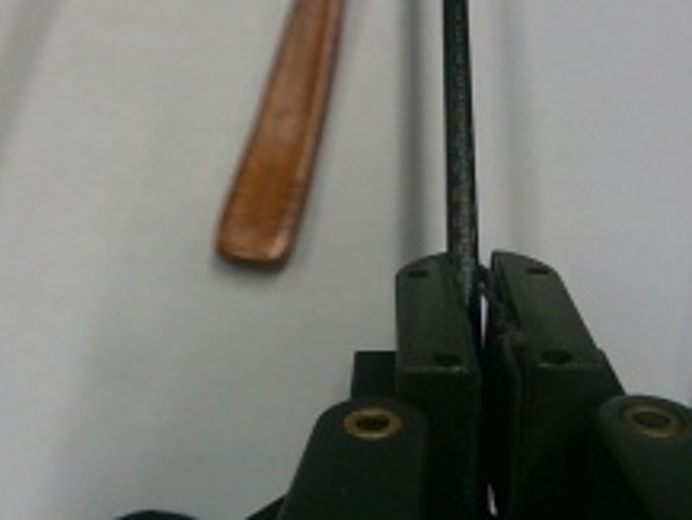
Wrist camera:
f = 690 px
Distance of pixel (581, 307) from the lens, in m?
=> 0.134
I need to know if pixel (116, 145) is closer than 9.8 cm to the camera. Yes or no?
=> No.
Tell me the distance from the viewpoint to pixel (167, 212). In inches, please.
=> 6.1
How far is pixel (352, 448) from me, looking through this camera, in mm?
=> 68
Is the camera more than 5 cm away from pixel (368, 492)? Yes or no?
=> Yes.
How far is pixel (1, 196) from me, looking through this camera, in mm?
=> 162
